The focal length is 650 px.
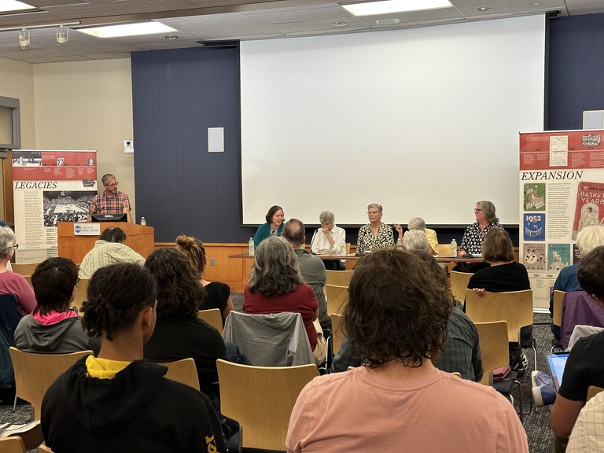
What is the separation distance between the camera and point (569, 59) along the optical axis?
28.0ft

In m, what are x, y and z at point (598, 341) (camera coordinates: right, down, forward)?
(0.94, 0.37, 2.08)

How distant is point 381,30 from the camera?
9.17 meters

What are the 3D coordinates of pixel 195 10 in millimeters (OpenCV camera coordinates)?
(-1250, -2532, 7645)

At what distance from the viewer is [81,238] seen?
350 inches

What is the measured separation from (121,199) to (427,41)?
205 inches

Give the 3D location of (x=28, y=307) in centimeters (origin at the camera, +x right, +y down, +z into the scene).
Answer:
(-199, 59, 474)

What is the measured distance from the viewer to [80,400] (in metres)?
1.64

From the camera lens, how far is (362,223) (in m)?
9.52

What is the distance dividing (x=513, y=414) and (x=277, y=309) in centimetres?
253

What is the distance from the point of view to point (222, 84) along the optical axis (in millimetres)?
10289

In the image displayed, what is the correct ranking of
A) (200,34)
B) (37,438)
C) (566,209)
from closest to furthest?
(37,438) < (566,209) < (200,34)

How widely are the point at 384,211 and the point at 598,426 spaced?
26.3 feet

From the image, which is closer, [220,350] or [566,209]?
[220,350]

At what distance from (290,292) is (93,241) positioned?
5.70 meters

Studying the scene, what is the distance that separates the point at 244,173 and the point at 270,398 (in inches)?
295

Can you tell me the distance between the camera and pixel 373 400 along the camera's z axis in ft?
4.49

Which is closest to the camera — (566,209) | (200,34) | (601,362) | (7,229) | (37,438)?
(601,362)

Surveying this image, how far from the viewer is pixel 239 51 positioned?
9938mm

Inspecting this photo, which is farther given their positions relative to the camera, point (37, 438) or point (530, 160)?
point (530, 160)

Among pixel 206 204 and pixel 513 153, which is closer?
pixel 513 153

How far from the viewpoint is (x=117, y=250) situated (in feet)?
20.2

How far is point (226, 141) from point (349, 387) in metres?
9.17
